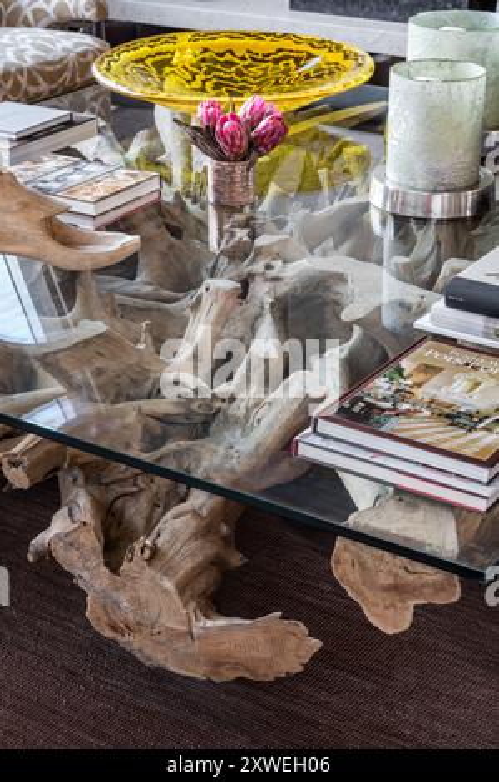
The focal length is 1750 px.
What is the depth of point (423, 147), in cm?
300.6
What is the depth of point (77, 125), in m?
3.43
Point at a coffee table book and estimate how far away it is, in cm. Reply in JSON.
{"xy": [90, 188], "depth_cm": 308.0}
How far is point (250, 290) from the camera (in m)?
2.80
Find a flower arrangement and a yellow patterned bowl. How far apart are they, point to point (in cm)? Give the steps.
Flower arrangement: at (237, 130), depth: about 299.3 cm
Yellow patterned bowl: at (233, 69), depth: about 356.2 cm
Difference in the image plane: about 21.0 cm
Depth difference = 356.2 - 299.3 = 56.9 cm
Distance = sqrt(difference in the image plane^2 + depth difference^2) = sqrt(21.0^2 + 56.9^2) = 60.7 cm
